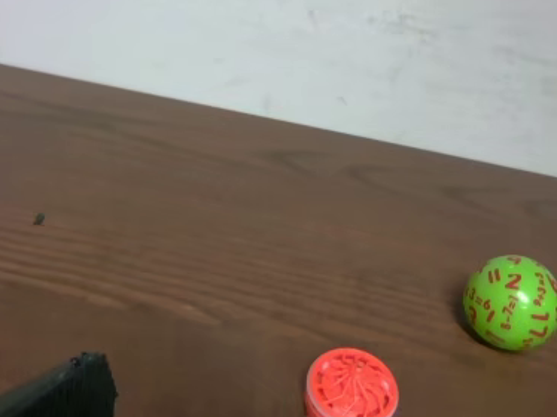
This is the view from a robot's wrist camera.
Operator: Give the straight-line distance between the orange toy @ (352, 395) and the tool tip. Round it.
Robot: Roughly 18 cm.
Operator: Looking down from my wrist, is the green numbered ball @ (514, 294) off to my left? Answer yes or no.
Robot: no
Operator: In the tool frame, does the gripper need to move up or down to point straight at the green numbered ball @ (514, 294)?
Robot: Move down.
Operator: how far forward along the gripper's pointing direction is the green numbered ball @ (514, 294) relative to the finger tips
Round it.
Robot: Close to 19 cm.
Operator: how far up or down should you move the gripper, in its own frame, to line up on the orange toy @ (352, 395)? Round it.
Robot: Move 13 cm down.
